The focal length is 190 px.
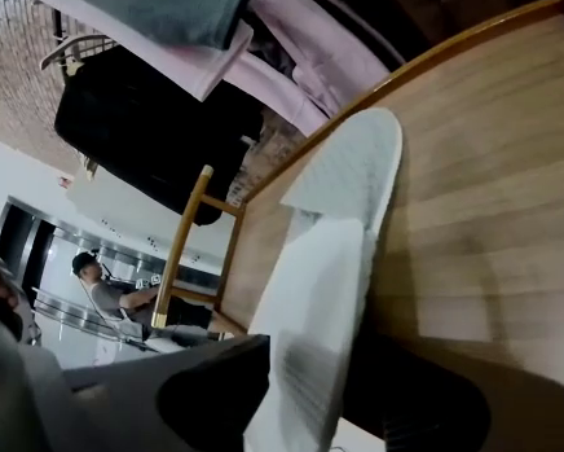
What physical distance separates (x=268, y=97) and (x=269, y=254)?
32.4 centimetres

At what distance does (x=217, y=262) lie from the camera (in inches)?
76.24

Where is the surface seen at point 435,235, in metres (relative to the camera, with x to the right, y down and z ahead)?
(0.087, 0.004, 0.090)

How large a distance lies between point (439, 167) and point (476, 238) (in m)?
0.055

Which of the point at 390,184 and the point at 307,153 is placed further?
the point at 307,153

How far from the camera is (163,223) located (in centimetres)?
154.7

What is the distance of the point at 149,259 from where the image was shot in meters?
2.126

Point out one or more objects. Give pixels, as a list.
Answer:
- wooden shelf (550, 196)
- slipper (329, 288)

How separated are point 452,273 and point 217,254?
1.934 metres

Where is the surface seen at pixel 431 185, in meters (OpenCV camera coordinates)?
(0.094, -0.028, 0.101)

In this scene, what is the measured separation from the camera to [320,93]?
1.086 ft

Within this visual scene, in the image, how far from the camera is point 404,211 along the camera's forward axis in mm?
115

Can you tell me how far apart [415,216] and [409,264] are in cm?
3.2

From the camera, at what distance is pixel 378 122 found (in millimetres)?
144

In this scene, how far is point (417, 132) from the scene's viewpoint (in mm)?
123

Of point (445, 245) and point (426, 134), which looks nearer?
point (445, 245)

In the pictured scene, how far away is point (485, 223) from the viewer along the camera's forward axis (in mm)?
66

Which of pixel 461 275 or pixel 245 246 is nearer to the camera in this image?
pixel 461 275
